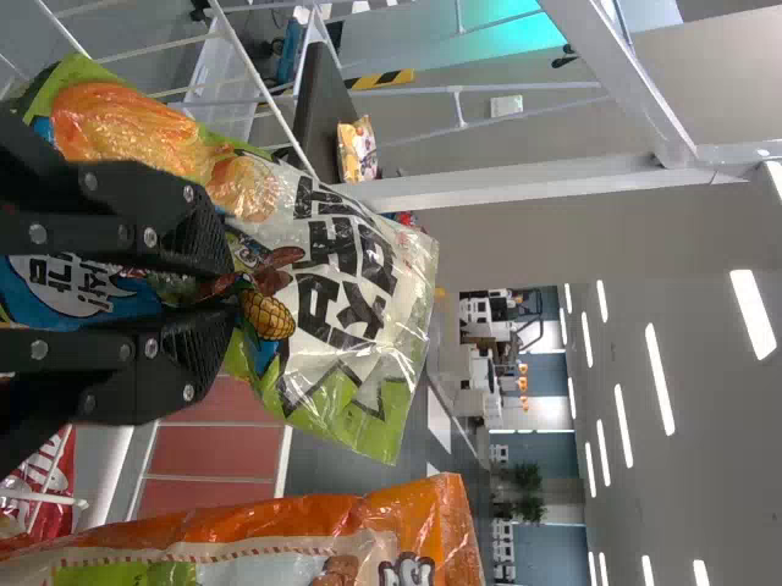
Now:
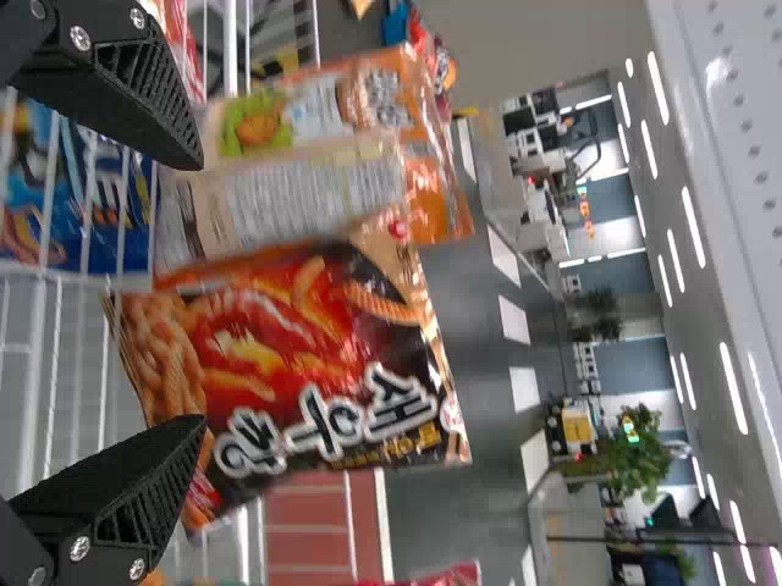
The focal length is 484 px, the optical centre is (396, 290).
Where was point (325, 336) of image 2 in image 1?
out of view
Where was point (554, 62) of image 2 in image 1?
[524, 264]
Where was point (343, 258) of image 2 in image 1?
out of view
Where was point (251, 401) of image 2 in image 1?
out of view
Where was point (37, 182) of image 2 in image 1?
out of view
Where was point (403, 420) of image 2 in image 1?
out of view
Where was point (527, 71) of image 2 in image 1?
[497, 266]
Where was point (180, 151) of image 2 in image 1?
moved
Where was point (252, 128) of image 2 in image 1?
out of view
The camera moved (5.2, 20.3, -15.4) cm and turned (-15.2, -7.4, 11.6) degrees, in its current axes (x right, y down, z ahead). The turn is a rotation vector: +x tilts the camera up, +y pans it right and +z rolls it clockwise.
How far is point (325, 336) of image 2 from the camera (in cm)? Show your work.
In image 1: out of view, so can't triangulate
Depth ≈ 28.1 cm
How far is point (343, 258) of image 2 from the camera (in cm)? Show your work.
In image 1: out of view, so can't triangulate
Depth ≈ 28.8 cm
